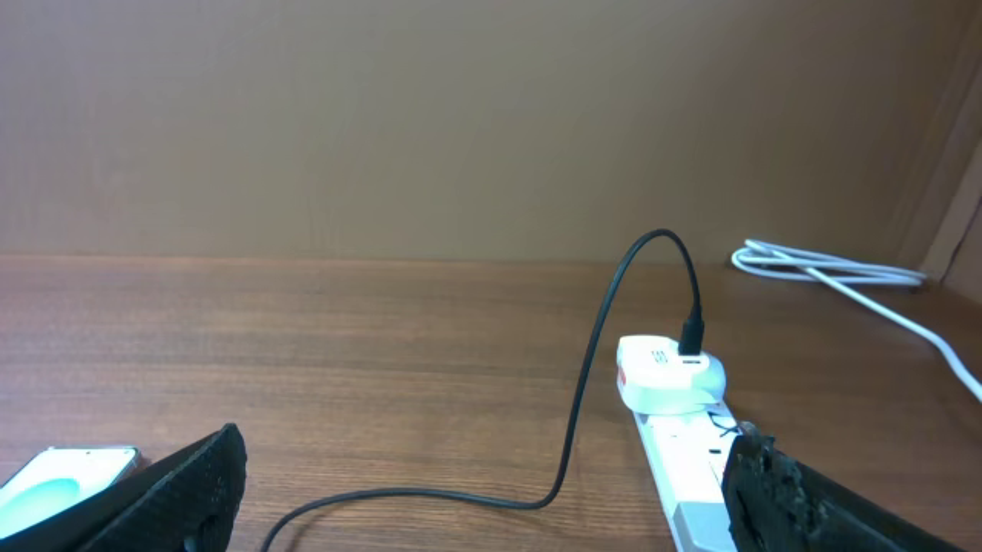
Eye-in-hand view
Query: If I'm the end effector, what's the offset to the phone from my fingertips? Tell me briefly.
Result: Roughly 26.7 cm left, 17.4 cm down and 15.8 cm forward.
